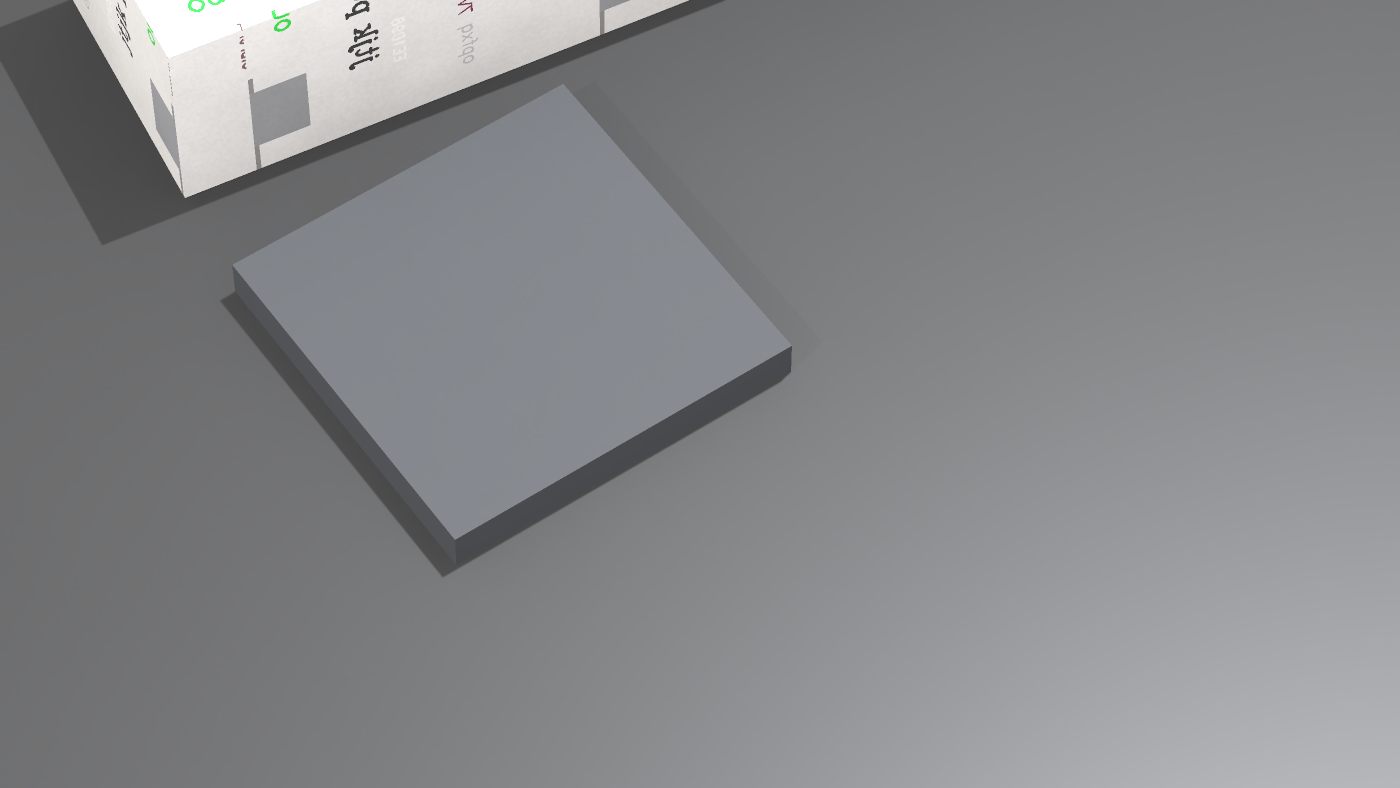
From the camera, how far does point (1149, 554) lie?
0.856m

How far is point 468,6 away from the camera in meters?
0.891

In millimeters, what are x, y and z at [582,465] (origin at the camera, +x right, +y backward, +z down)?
(-19, -856, 11)

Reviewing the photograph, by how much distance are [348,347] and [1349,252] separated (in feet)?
0.542

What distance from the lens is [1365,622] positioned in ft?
2.786

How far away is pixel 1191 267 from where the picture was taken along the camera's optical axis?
888mm

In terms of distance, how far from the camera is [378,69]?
35.12 inches

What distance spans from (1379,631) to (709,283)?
12.2cm

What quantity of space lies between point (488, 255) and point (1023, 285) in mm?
88

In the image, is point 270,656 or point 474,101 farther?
point 474,101

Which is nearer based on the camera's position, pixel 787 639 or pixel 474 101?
pixel 787 639

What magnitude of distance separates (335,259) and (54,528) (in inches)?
2.54

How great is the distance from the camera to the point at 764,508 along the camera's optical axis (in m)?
0.861

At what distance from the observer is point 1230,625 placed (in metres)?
0.849

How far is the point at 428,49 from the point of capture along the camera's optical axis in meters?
0.894

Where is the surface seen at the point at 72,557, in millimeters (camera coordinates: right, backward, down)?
(-99, -855, 26)

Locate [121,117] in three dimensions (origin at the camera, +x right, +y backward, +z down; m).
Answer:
(-0.097, -0.905, -0.046)

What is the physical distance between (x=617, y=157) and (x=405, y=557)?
81mm

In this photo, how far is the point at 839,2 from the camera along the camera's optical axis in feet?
3.017
